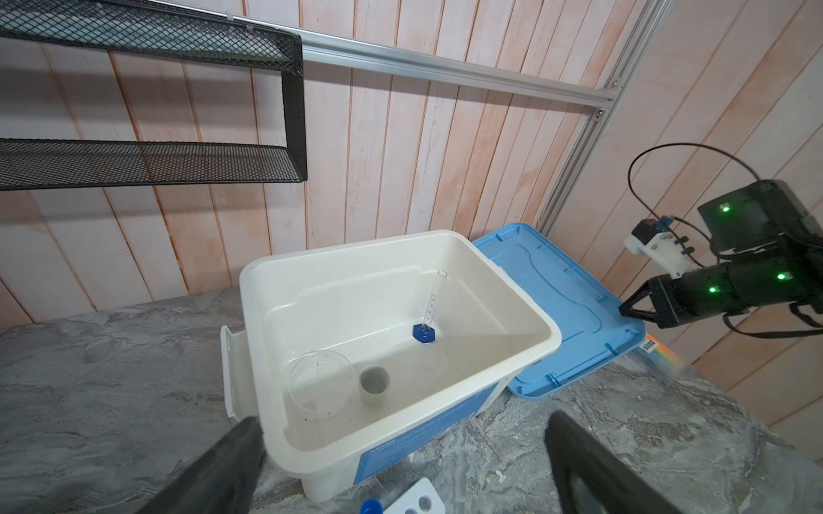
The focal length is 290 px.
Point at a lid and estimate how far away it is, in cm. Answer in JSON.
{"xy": [601, 334], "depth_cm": 46.9}
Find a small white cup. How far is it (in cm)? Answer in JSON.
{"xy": [375, 381], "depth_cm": 41.0}
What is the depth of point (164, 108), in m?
0.36
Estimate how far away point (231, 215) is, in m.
0.47
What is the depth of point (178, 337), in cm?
44.1
